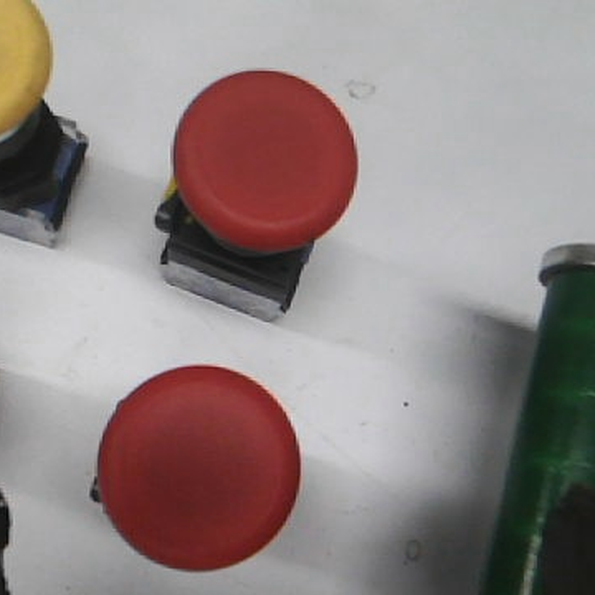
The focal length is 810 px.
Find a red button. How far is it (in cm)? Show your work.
Location: (266, 147)
Edge pixels: (174, 161), (356, 161)
Apparent size = 356 - 174 = 182 px
Actual size: about 3.8 cm
Depth = focal length * actual size / apparent size = 810 * 3.8 / 182 = 16.9 cm
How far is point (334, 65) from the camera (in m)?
0.256
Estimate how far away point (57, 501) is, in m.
0.219
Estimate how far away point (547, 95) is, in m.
0.265
